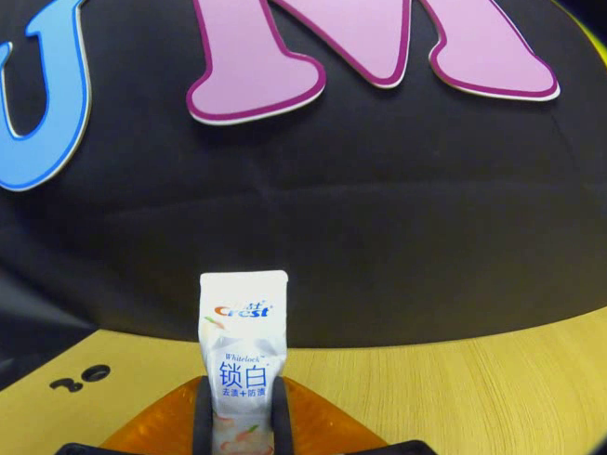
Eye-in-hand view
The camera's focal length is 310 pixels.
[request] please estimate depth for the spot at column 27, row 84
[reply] 21.9 centimeters
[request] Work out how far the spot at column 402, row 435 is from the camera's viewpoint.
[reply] 22.6 centimeters
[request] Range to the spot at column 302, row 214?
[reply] 29.0 centimeters
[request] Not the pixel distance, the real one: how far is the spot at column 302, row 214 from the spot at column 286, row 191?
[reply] 3.0 centimeters
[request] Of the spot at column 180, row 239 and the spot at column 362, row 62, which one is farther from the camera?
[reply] the spot at column 180, row 239
